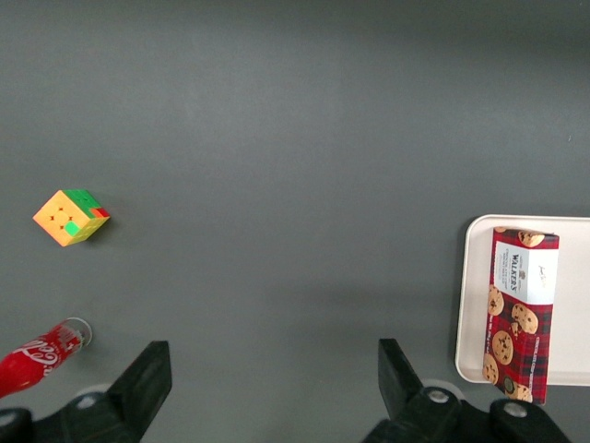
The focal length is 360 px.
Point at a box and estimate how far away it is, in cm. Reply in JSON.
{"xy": [518, 315], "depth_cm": 49.1}
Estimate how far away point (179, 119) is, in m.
0.525
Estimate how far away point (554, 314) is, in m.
0.561
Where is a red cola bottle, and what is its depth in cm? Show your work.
Position in the image: (37, 354)
Endpoints: (32, 340), (50, 371)
Apparent span = sqrt((50 - 32)^2 + (371 - 340)^2) = 36 px
True span: about 4.9 cm
Distance from the camera = focal length * true span / apparent span = 360 * 4.9 / 36 = 49.0 cm
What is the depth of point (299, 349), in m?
0.568
